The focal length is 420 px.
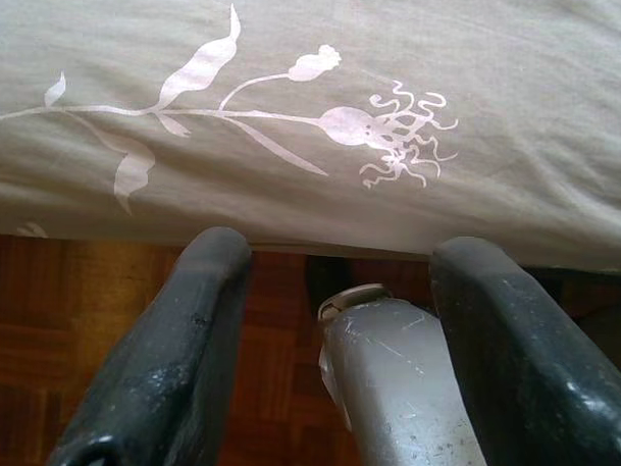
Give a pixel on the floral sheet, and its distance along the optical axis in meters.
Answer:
[393, 49], 0.231 meters

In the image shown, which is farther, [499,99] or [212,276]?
[499,99]

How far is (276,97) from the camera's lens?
0.23 metres

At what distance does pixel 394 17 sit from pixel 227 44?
95mm

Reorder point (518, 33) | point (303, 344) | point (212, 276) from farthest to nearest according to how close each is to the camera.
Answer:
point (303, 344), point (518, 33), point (212, 276)

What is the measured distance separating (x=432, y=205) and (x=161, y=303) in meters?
0.20

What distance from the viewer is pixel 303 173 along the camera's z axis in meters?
0.24

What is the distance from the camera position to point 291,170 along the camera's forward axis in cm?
24.0

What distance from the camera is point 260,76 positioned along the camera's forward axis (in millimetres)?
233

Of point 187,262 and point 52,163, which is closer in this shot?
point 187,262

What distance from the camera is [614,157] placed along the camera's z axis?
0.23 m

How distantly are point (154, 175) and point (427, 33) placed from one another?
179 millimetres

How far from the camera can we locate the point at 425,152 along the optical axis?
235 millimetres

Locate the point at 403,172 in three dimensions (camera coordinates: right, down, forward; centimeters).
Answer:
(5.3, -3.5, 23.7)

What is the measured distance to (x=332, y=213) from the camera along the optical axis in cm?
25.3

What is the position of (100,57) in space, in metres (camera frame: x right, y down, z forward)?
(-0.120, -0.100, 0.236)

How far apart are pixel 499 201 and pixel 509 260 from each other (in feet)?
0.56

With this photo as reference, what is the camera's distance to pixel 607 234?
0.812 ft
